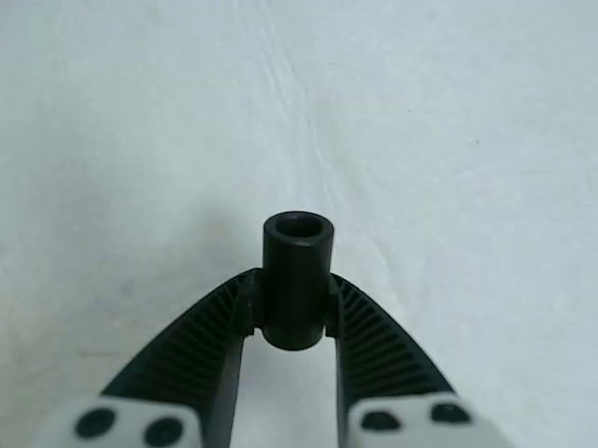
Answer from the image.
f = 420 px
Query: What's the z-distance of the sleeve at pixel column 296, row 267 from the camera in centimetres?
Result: 11.3
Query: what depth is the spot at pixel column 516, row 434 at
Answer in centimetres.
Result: 16.0
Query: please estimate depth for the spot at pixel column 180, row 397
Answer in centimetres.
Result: 8.1
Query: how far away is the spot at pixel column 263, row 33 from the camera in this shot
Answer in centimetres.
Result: 18.5
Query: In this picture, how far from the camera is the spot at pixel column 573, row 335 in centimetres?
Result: 16.2
